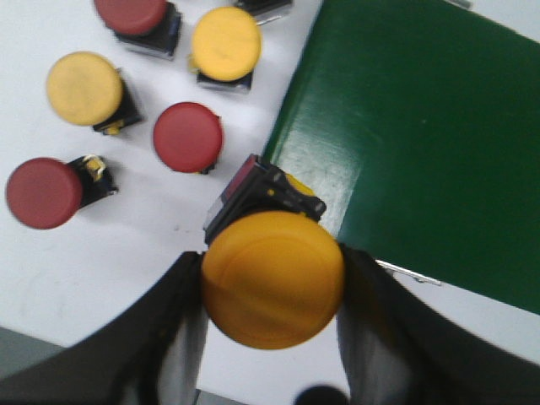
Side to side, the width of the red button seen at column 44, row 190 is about 3.8 centimetres.
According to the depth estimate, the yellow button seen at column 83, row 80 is 21.9 centimetres from the camera.
